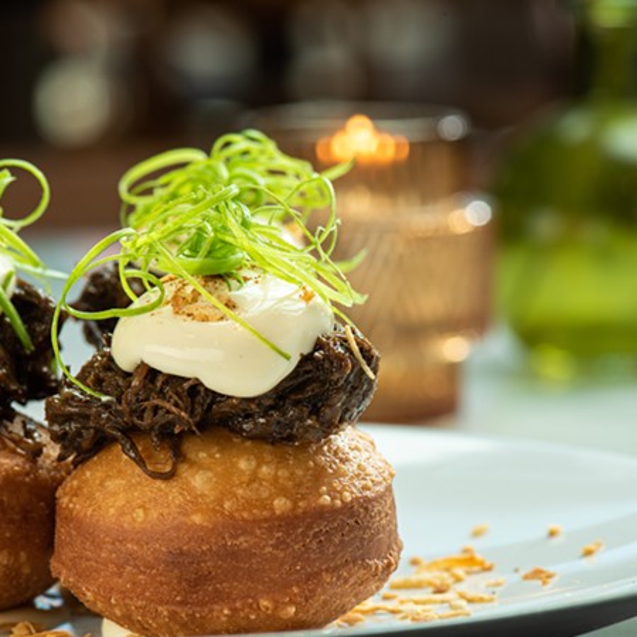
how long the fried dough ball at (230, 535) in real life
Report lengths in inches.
~2.5 inches
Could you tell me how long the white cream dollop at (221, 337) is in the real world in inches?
~1.7 inches
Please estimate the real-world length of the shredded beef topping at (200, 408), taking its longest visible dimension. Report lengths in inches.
~2.5 inches
